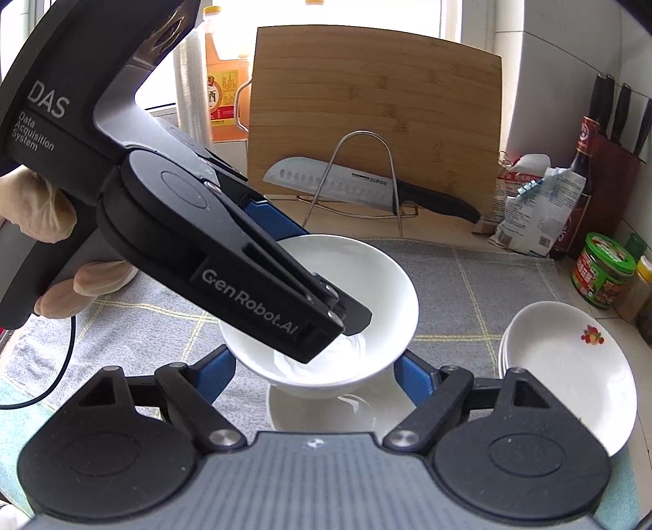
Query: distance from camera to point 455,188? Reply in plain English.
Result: It's about 380 mm away.
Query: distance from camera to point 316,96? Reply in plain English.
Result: It's about 352 mm away.
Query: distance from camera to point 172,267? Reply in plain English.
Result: It's about 74 mm away.
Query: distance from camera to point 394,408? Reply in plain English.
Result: It's about 228 mm away.
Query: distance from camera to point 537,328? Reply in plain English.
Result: It's about 255 mm away.
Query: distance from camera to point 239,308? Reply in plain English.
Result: It's about 85 mm away.
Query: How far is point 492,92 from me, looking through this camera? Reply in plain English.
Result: Looks like 317 mm.
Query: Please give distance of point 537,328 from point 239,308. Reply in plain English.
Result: My estimate is 311 mm.
